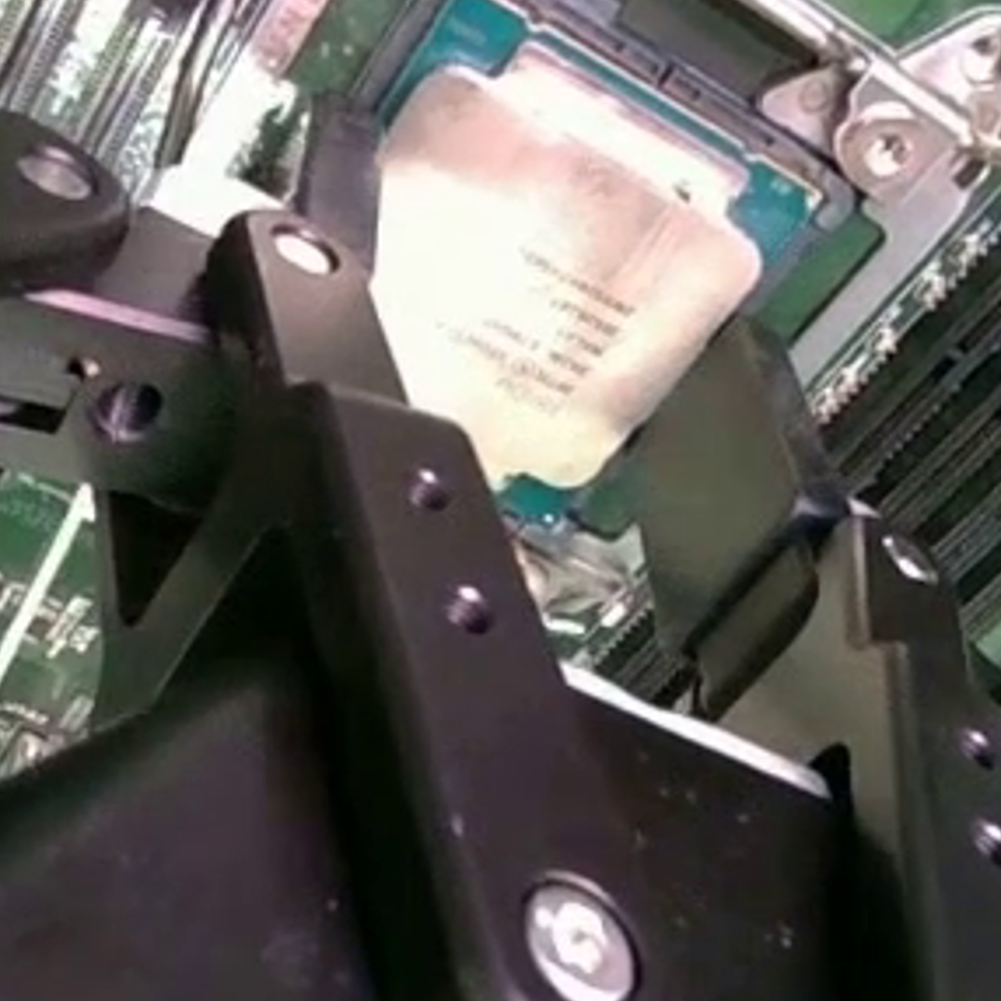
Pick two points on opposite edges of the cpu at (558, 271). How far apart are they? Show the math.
Physical span ≈ 4.2 cm
Edge pixels: (376, 158), (694, 356)
Span in pixels = sqrt((694 - 376)^2 + (356 - 158)^2) = 375 px
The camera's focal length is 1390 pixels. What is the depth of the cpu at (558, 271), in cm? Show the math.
Depth = focal length * physical span / span in pixels = 1390 * 4.2 / 375 = 15.6 cm
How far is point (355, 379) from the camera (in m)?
0.101
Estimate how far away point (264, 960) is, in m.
0.063
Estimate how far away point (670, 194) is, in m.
0.146
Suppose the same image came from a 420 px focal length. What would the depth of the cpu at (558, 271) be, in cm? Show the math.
Depth = focal length * physical span / span in pixels = 420 * 4.2 / 375 = 4.7 cm
